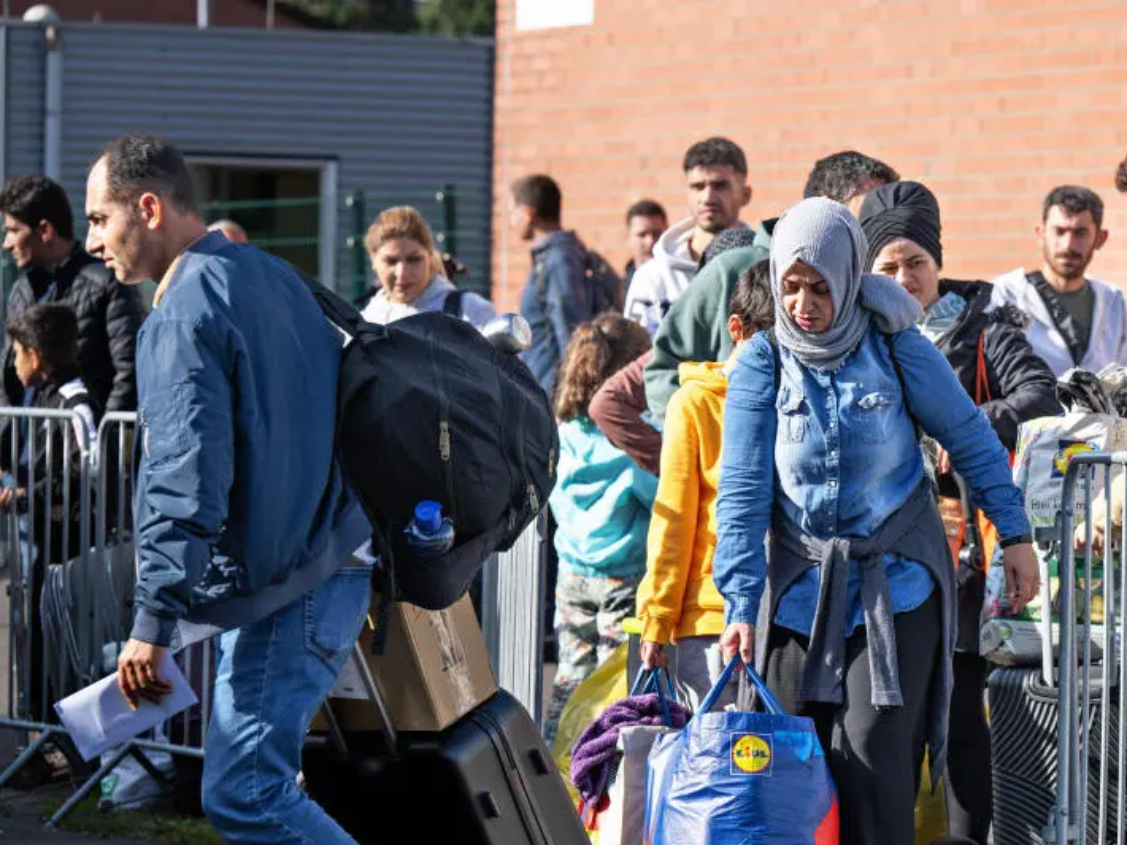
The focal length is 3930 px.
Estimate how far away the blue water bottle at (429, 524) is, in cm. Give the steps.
Edges: (429, 500), (429, 553)
Actual size ≈ 10.9 cm
Apparent size = 553 − 500 = 53 px
Depth = focal length × actual size ÷ apparent size = 3930 × 10.9 ÷ 53 = 808.2 cm
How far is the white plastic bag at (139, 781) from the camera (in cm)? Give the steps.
Edges: (103, 779), (170, 778)
Actual size ≈ 24.2 cm
Apparent size = √((170 − 103)² + (779 − 778)²) = 67 px
Depth = focal length × actual size ÷ apparent size = 3930 × 24.2 ÷ 67 = 1419.5 cm
